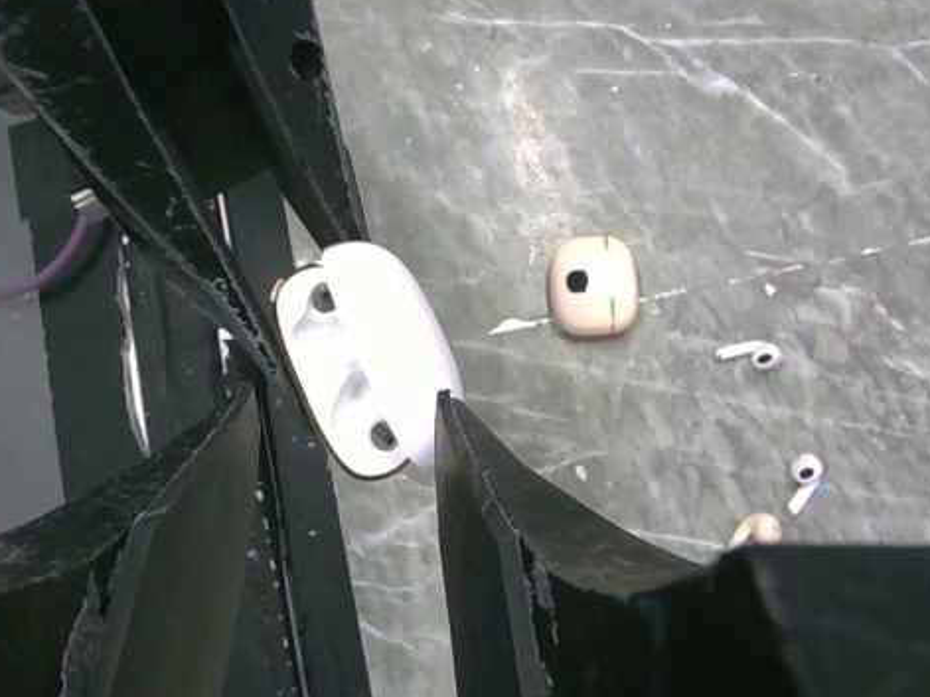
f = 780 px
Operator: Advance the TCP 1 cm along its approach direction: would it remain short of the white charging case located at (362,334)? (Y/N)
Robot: Y
